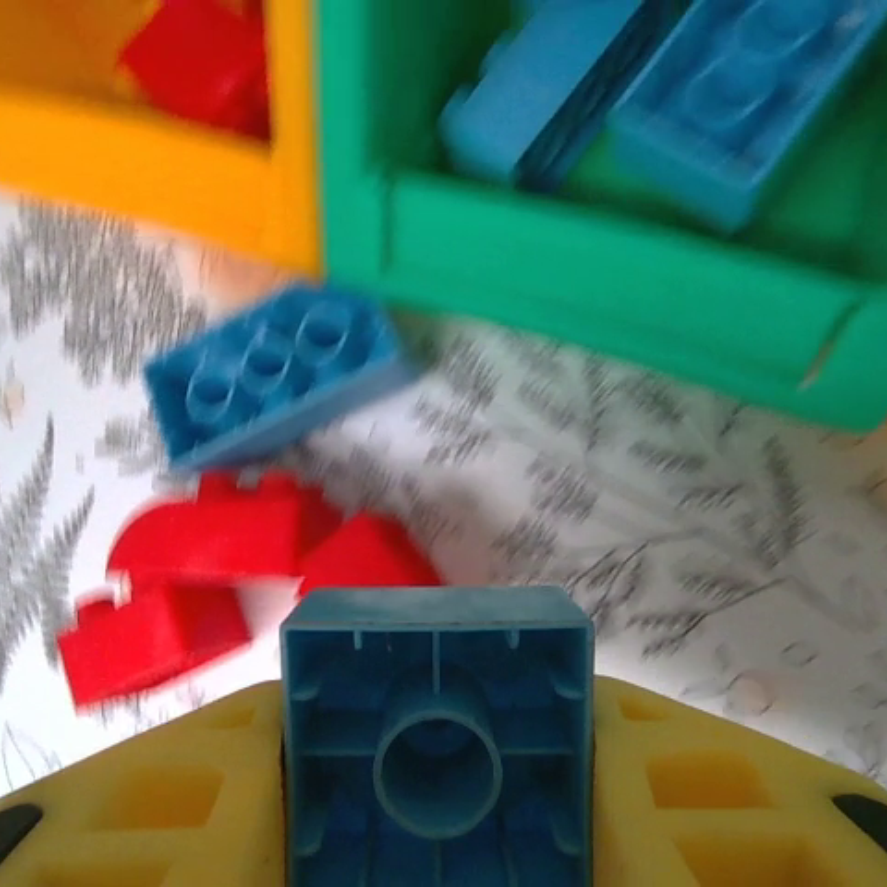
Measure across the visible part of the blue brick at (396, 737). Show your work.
Actual span ≈ 3.2 cm
Endpoints: (285, 737), (590, 737)
Span in pixels = 590 − 285 = 305 px
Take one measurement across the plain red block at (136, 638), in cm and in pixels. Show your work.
Actual span ≈ 4.3 cm
Endpoints: (61, 658), (241, 611)
Span in pixels = √((241 − 61)² + (658 − 611)²) = 186 px
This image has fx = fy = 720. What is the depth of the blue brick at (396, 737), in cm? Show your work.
Depth = focal length × actual span / span in pixels = 720 × 3.2 / 305 = 7.6 cm
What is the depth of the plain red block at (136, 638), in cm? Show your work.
Depth = focal length × actual span / span in pixels = 720 × 4.3 / 186 = 16.6 cm
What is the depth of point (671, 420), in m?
0.17
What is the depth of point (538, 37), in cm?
16.0
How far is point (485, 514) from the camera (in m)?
0.18
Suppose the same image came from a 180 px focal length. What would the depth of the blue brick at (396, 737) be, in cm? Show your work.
Depth = focal length × actual span / span in pixels = 180 × 3.2 / 305 = 1.9 cm
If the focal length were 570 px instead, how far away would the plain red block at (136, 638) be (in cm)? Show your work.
Depth = focal length × actual span / span in pixels = 570 × 4.3 / 186 = 13.2 cm
